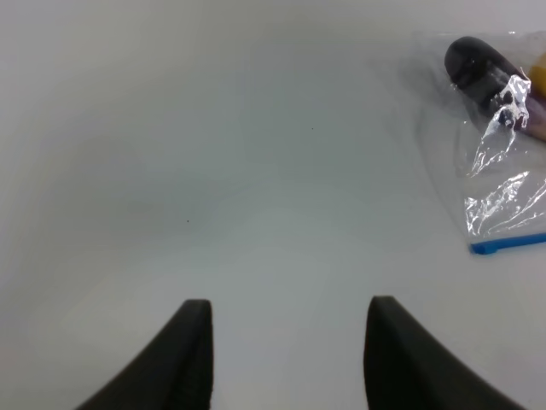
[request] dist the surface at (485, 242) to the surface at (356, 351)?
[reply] 16.0 cm
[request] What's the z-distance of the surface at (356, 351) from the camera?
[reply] 38.5 cm
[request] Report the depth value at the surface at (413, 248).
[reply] 44.4 cm
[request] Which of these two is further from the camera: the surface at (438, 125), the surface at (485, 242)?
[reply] the surface at (438, 125)
